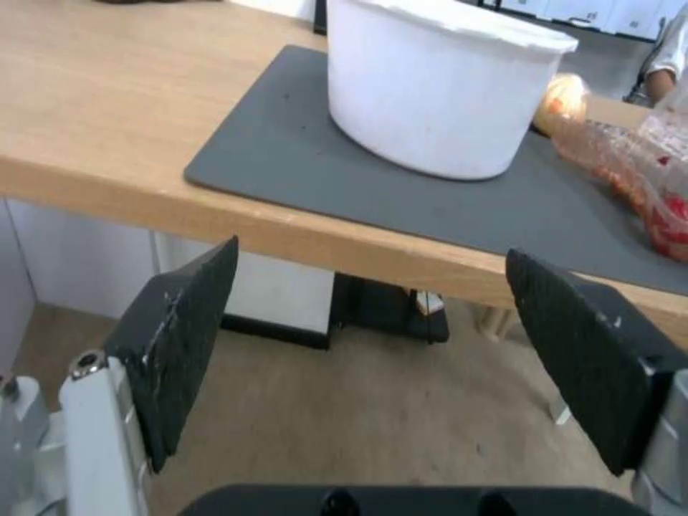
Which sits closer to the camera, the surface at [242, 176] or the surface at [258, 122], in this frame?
The surface at [242, 176]
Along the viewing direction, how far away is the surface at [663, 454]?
About 2.8 in
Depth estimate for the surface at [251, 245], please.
About 10.1 in
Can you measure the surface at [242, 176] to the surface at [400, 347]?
About 42.8 in
